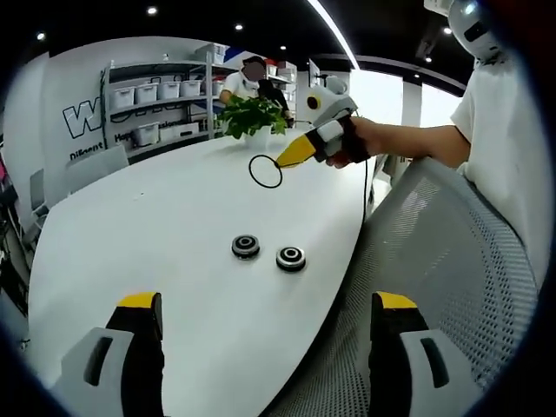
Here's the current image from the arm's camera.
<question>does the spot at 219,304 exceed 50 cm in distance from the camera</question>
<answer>no</answer>
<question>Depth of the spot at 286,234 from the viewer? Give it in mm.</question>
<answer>approx. 328 mm</answer>
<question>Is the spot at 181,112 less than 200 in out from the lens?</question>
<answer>yes</answer>
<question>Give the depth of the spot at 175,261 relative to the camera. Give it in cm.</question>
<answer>approx. 26.1 cm</answer>
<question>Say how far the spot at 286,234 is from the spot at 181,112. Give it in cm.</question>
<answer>approx. 301.2 cm</answer>
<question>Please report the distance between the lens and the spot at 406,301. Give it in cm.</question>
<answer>approx. 8.1 cm</answer>
